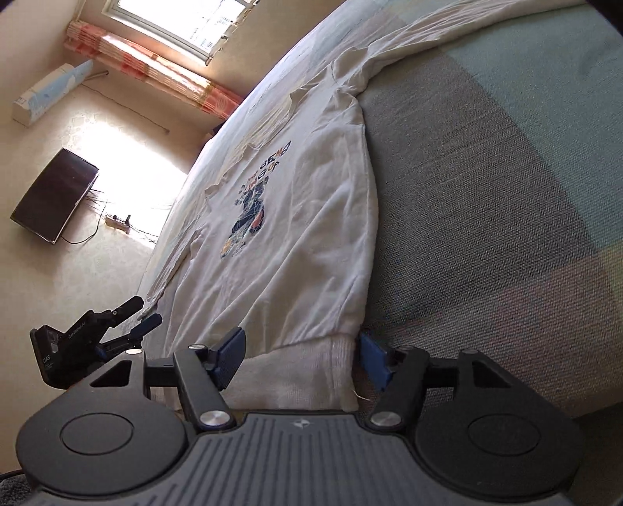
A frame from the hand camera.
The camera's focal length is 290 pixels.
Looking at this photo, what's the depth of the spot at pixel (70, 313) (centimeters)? 141.0 centimeters
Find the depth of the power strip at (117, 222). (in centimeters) 182.7 centimeters
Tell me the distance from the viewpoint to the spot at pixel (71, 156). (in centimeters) 158.3 centimeters
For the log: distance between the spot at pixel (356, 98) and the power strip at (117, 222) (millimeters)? 2107 millimeters
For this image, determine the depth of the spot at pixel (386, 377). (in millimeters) 87 millimeters
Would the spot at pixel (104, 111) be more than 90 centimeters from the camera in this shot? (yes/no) Yes
